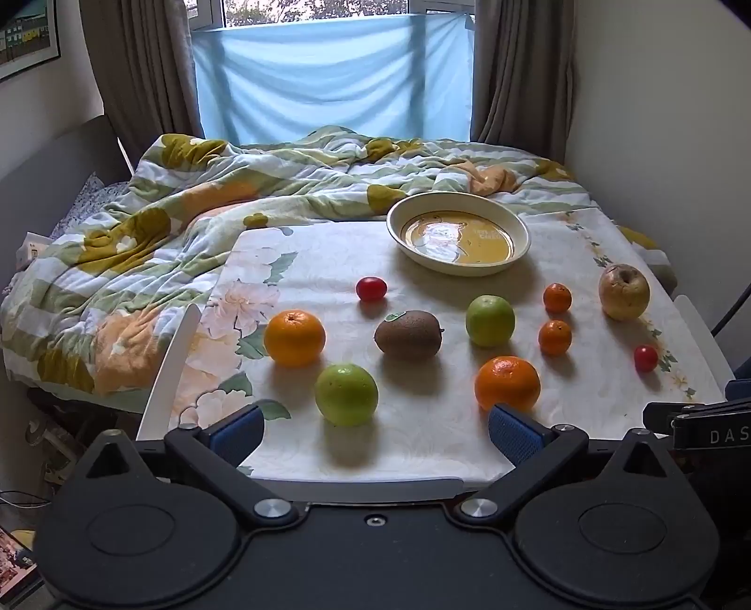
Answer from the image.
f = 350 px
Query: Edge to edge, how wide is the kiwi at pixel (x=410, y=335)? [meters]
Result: My estimate is 0.060 meters.
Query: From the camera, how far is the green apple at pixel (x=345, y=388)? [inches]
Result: Approximately 10.5 inches.
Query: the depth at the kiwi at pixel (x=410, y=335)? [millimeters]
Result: The camera is 313 millimeters from the kiwi at pixel (x=410, y=335).
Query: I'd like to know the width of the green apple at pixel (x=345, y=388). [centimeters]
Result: It's about 5.0 centimeters across.
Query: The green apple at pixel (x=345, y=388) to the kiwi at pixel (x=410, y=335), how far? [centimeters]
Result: approx 8.2 centimeters
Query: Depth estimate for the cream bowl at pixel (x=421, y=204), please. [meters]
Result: The camera is 0.503 meters from the cream bowl at pixel (x=421, y=204).
